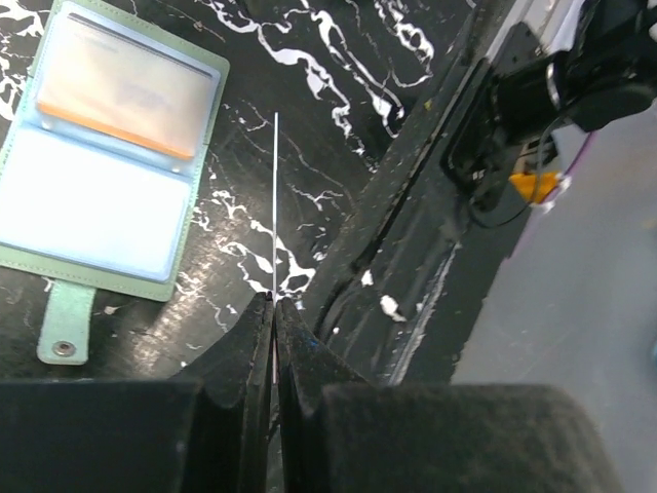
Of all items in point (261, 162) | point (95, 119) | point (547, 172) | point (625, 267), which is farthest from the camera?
point (625, 267)

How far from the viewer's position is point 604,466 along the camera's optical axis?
3.2 centimetres

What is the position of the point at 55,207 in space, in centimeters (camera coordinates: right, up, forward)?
(-14.3, 2.0, 21.7)

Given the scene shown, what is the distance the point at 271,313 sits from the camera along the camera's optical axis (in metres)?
0.119

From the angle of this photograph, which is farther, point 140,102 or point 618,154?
point 618,154

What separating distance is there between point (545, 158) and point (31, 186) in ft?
1.493

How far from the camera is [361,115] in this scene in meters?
0.348

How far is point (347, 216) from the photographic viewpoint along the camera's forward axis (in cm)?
33.3

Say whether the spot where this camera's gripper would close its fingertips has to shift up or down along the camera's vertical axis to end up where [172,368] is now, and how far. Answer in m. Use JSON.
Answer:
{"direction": "down", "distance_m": 0.053}

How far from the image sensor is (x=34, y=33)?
226 mm

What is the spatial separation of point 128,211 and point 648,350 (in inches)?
23.31

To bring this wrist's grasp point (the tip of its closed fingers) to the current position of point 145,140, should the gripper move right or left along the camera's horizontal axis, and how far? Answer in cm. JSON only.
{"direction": "left", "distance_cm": 8.7}

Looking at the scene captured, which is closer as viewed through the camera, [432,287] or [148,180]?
[148,180]

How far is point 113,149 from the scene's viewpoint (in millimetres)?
236

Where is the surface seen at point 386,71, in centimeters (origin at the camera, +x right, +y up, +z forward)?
(4.6, 14.2, 36.7)

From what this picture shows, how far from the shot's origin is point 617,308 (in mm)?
525

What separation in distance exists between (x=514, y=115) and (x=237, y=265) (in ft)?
0.938

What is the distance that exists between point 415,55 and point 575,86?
124 mm

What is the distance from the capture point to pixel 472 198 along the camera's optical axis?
15.86 inches

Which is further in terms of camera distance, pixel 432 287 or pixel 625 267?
pixel 625 267

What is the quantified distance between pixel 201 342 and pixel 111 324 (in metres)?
0.054

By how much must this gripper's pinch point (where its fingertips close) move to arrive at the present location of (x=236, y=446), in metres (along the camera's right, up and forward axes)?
(0.009, -0.003, -0.100)

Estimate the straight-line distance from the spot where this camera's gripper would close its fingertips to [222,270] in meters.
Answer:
0.135

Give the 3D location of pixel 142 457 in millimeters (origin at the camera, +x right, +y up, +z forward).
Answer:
(-13, -14, 29)

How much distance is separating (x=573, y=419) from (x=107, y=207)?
0.244m

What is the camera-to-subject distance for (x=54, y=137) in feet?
0.722

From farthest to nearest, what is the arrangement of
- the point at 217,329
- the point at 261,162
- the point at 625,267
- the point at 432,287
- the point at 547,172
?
1. the point at 625,267
2. the point at 547,172
3. the point at 432,287
4. the point at 261,162
5. the point at 217,329
